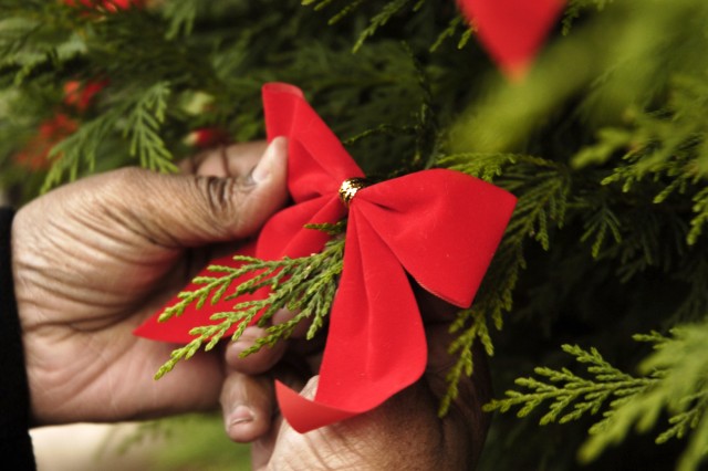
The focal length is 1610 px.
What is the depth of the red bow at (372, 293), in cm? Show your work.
Endpoints: (436, 169), (298, 433)
Physical size ≈ 9.5 cm
Apparent size = sqrt((436 - 298)^2 + (433 - 169)^2) = 298 px
Distance from the camera = focal length * physical size / apparent size = 1610 * 9.5 / 298 = 51.3 cm
